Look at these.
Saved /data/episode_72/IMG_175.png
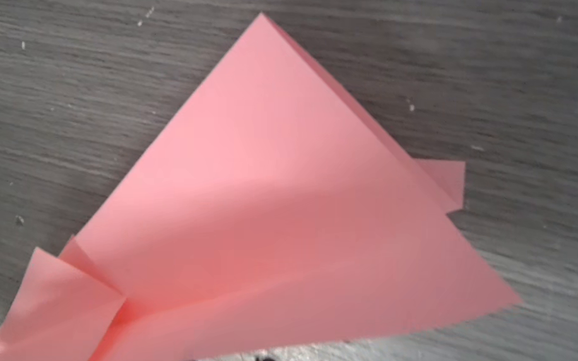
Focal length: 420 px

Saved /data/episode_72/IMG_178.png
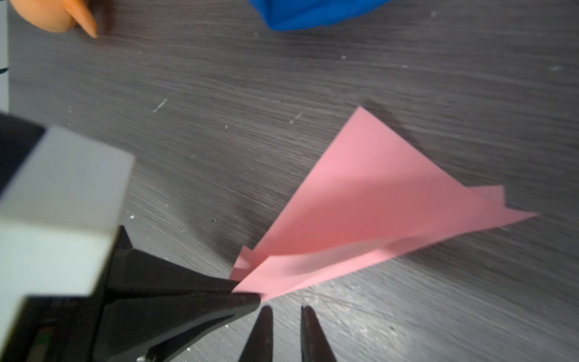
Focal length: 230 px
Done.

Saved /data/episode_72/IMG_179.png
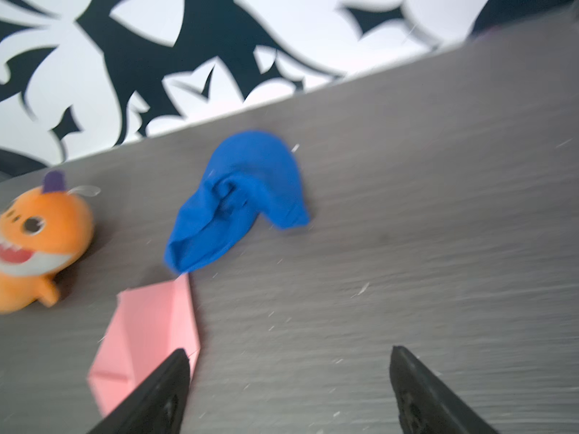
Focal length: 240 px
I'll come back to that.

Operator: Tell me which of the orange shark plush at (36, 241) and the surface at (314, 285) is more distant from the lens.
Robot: The orange shark plush at (36, 241).
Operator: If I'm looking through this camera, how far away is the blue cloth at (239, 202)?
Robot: 12.7 in.
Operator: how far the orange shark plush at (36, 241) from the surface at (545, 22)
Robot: 29.6 in.
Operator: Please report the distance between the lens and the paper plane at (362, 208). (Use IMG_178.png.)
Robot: 5.0 in.
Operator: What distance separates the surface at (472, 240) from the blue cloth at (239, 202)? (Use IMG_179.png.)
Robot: 10.6 in.
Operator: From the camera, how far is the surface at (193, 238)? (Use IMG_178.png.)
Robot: 7.6 in.
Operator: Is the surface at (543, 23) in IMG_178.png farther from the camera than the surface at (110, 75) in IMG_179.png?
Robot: No.
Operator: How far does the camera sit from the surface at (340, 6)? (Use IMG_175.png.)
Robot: 5.3 in.
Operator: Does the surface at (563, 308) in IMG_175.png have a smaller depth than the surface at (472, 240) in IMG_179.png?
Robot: Yes.
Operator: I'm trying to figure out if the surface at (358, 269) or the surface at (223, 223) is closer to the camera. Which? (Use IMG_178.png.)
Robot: The surface at (358, 269).
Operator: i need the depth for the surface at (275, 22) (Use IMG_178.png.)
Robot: 4.6 in.
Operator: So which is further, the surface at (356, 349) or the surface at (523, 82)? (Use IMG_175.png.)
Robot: The surface at (356, 349).
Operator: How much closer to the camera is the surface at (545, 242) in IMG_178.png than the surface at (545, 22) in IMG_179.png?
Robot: 9.7 in.
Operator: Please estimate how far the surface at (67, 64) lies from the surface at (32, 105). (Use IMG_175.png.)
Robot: 0.9 in.
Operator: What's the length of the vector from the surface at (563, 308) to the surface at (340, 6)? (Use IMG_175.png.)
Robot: 4.2 in.
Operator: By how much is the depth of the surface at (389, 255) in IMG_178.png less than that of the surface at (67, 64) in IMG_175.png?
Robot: 1.3 in.
